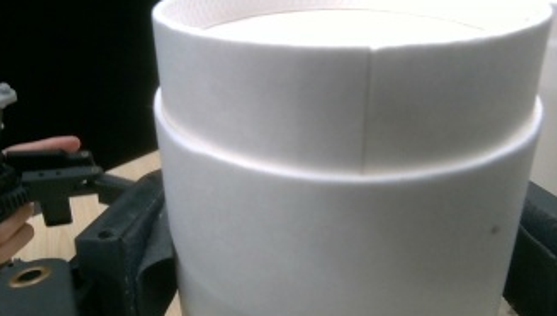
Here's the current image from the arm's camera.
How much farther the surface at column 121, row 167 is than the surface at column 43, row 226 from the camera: 0.080 metres.
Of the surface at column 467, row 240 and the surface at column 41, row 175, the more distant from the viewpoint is the surface at column 41, row 175.
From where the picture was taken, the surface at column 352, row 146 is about 0.045 metres away.
